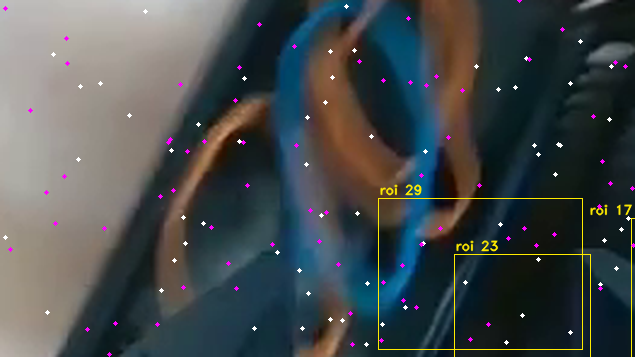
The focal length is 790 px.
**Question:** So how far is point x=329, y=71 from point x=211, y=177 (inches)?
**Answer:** 1.6

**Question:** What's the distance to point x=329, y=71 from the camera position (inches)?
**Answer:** 8.2

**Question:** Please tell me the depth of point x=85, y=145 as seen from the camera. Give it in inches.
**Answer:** 7.7

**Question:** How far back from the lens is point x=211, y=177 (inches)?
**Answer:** 8.0

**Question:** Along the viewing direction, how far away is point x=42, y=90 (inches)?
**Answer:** 7.5

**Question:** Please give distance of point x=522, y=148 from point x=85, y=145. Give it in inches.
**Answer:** 4.7

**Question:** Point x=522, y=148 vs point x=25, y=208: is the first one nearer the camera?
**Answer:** no

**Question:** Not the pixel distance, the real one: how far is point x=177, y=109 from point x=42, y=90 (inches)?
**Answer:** 1.3

